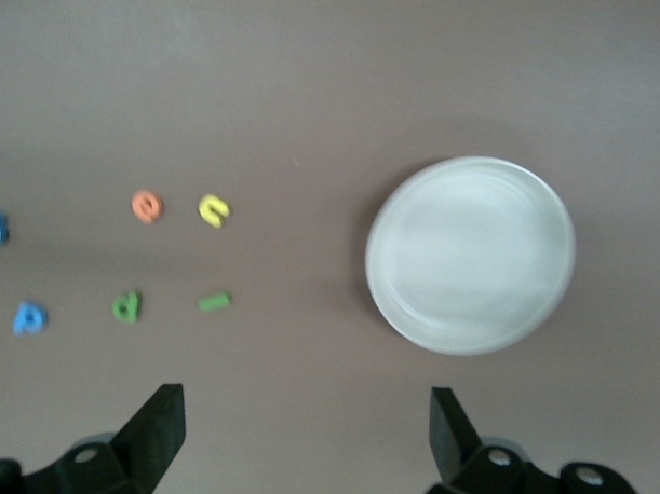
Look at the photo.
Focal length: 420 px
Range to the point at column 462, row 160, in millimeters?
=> 375 millimeters
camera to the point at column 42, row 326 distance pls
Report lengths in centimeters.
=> 45 centimeters
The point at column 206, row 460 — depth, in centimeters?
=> 50 centimeters
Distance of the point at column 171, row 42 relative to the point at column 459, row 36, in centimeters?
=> 26 centimeters
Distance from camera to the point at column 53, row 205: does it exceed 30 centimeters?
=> yes
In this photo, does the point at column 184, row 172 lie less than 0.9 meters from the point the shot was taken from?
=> yes
